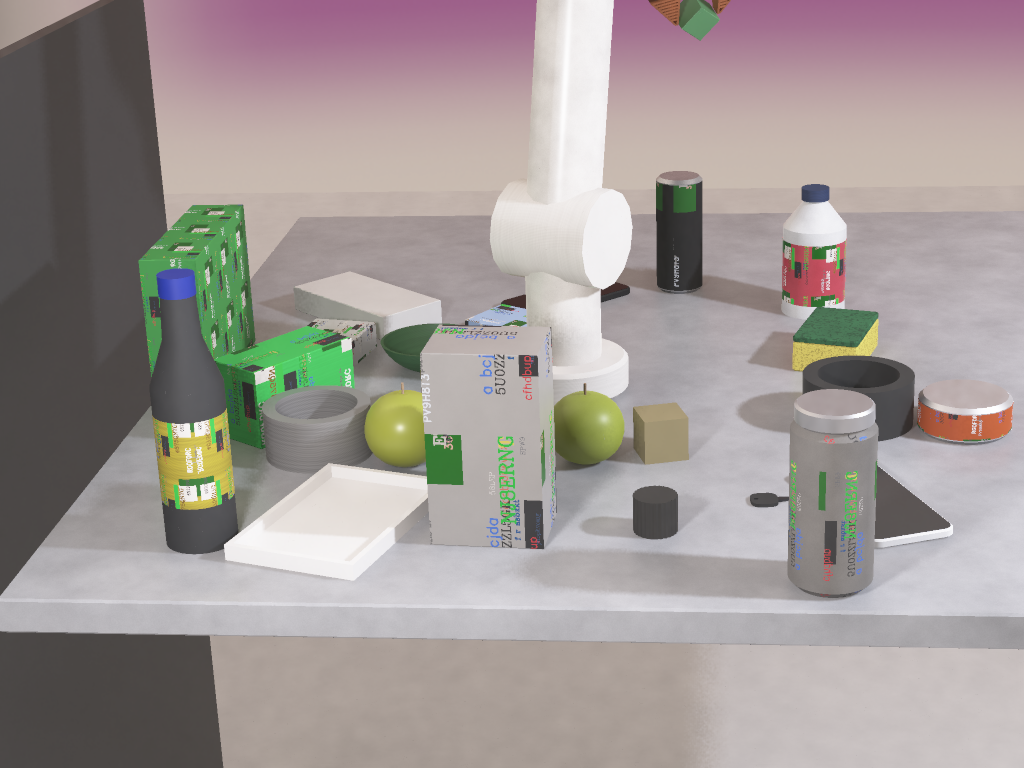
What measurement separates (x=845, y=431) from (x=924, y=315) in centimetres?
71.2

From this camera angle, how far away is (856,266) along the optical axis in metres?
2.20

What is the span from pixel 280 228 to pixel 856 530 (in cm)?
476.1

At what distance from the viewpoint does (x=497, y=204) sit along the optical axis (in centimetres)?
178.3

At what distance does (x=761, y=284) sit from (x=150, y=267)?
2.419 feet

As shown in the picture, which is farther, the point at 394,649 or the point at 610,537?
the point at 394,649

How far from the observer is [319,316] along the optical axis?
6.847ft

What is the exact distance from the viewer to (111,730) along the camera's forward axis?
231.4cm

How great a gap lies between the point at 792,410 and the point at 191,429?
1.972 feet

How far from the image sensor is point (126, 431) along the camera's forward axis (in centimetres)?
237.1

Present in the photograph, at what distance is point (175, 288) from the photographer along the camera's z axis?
1450mm

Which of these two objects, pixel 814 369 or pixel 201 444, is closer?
pixel 201 444

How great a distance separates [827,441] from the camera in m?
1.35

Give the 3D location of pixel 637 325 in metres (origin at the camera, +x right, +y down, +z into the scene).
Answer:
(0.138, -0.064, 2.024)

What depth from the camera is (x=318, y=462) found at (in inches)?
65.40

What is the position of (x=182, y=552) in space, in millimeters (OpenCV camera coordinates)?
(-271, 138, 1516)

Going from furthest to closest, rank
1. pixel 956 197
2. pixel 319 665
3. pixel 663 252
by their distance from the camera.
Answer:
pixel 956 197 > pixel 319 665 > pixel 663 252
